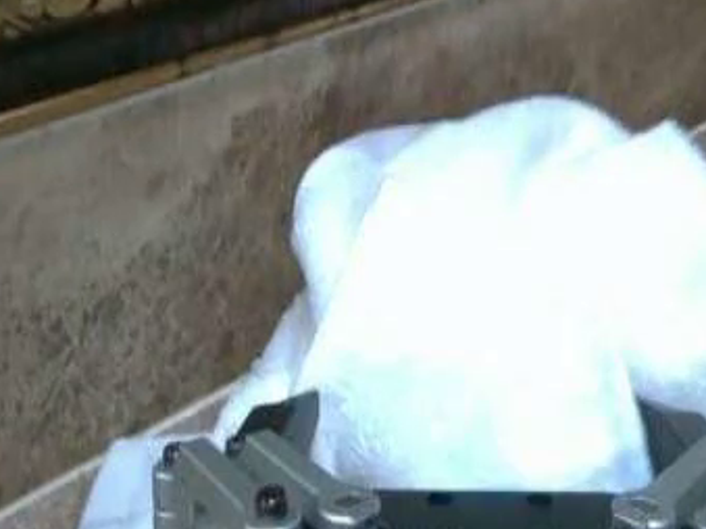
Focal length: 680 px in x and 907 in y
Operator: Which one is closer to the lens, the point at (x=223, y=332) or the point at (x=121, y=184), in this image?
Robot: The point at (x=121, y=184)
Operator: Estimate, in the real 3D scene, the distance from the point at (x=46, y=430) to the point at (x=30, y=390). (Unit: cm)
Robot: 1.7 cm
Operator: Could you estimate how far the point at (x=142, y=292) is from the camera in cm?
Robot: 28.5 cm
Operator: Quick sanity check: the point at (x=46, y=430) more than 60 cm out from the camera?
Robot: No
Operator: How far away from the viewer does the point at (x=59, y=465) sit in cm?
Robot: 30.1 cm
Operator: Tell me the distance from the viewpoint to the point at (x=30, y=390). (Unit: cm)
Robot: 28.0 cm
